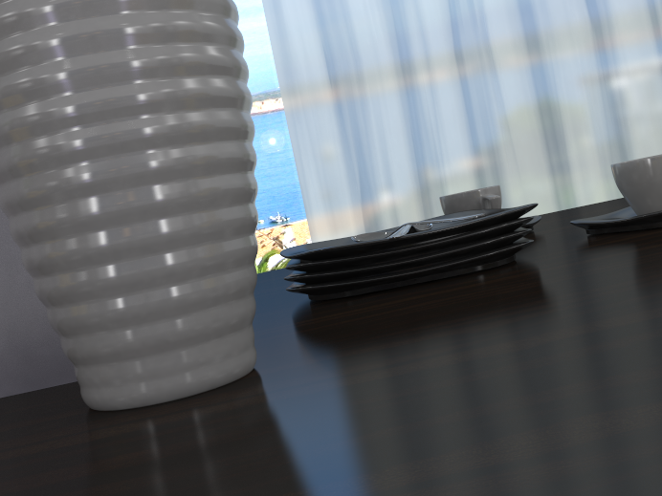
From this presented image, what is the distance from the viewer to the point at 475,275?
27.9 inches

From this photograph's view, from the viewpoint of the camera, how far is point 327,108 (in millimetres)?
3493

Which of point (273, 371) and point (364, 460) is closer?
point (364, 460)

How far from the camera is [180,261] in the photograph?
0.42 m

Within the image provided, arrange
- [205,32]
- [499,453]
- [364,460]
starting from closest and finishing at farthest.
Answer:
[499,453], [364,460], [205,32]

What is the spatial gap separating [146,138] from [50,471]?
0.51 feet

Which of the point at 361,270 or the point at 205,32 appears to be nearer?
the point at 205,32

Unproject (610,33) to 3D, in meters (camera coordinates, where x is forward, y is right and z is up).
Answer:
(3.63, 1.22, 0.93)

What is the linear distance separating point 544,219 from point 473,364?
94 cm

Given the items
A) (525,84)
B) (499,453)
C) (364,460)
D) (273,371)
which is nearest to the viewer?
(499,453)

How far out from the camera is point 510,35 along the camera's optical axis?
3533mm

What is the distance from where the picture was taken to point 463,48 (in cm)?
355

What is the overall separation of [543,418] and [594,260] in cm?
40

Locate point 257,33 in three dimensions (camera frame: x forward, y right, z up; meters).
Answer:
(3.69, -0.32, 0.94)

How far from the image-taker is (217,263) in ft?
1.41

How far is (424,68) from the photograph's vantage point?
11.7ft

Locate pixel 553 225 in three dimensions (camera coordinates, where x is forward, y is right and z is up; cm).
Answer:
(111, 29, 3)

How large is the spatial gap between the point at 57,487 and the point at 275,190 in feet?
11.2

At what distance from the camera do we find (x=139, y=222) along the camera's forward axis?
408 millimetres

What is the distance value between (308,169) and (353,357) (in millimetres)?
3121

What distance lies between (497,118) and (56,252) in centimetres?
334

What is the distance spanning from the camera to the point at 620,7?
11.8 ft

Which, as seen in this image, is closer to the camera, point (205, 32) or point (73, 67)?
point (73, 67)
